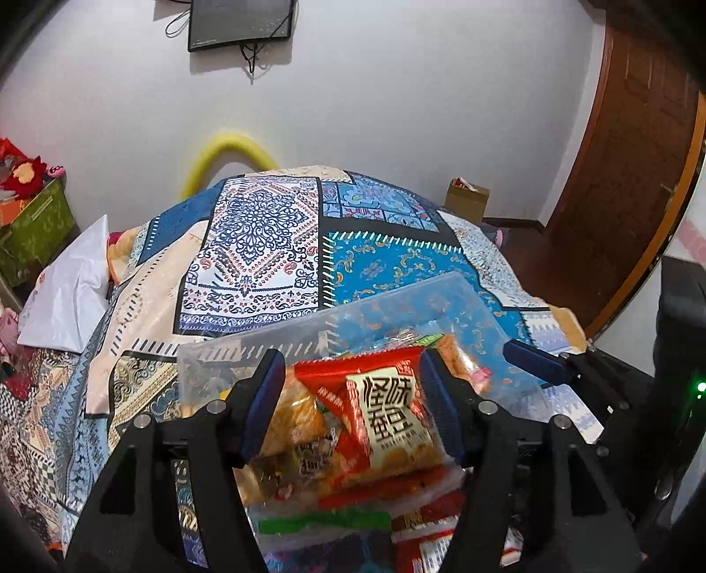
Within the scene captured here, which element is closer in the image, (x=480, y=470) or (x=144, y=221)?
(x=480, y=470)

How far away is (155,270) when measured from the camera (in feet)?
1.01

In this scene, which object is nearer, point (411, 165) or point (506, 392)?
point (506, 392)

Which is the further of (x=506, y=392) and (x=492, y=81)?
(x=492, y=81)

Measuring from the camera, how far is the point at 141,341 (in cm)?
22.0

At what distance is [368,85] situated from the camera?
36.13 inches

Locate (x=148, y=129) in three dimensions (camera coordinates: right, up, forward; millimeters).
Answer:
(-878, 665, 764)

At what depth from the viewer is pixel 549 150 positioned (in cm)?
130.7

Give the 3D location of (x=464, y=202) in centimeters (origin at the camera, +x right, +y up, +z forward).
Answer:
(50.6, 37.8, 113.0)

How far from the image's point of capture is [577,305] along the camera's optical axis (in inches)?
49.99

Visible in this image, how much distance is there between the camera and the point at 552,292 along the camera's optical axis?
1.33 meters

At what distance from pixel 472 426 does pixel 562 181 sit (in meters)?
2.19

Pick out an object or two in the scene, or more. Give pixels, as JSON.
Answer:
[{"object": "clear plastic bin", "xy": [445, 291]}]

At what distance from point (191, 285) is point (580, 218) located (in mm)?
2148

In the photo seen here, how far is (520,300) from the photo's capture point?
338mm

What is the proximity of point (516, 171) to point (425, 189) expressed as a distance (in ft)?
2.24

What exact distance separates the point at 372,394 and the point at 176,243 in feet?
1.18

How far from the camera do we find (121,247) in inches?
17.02
